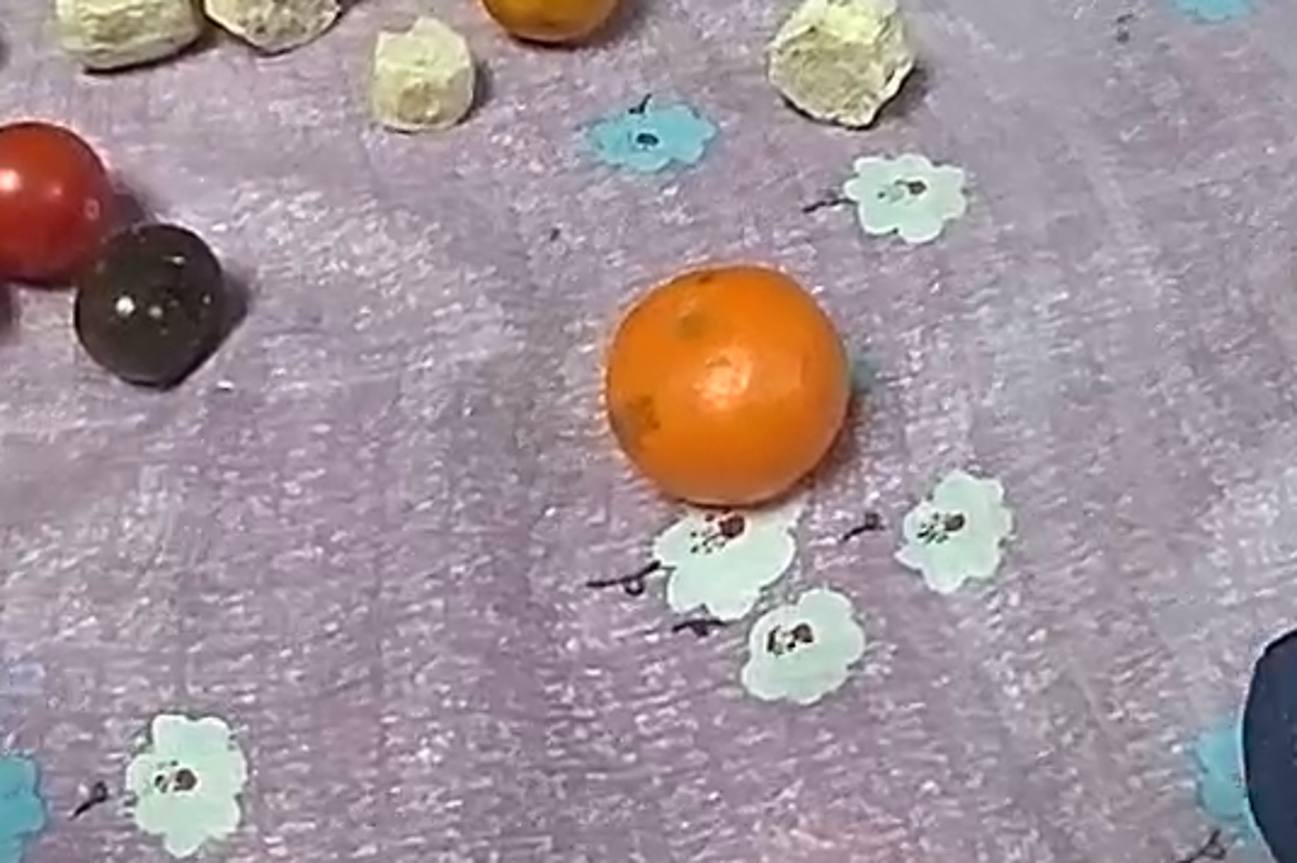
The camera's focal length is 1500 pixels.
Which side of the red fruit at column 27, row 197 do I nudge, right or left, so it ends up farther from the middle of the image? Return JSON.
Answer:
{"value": "right"}
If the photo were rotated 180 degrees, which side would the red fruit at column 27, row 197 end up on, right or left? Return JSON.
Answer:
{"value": "right"}
